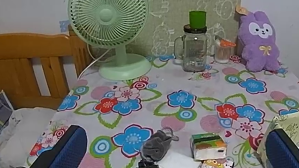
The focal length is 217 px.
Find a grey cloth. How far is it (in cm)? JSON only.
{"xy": [156, 145], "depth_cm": 33.8}
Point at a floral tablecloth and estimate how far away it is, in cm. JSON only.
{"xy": [191, 97], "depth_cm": 55.3}
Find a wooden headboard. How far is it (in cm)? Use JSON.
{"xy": [11, 62], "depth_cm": 75.1}
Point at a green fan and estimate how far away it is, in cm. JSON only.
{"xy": [112, 23], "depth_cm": 52.3}
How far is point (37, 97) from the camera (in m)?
0.833
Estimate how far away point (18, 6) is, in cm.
69.0
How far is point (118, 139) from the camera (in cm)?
40.9
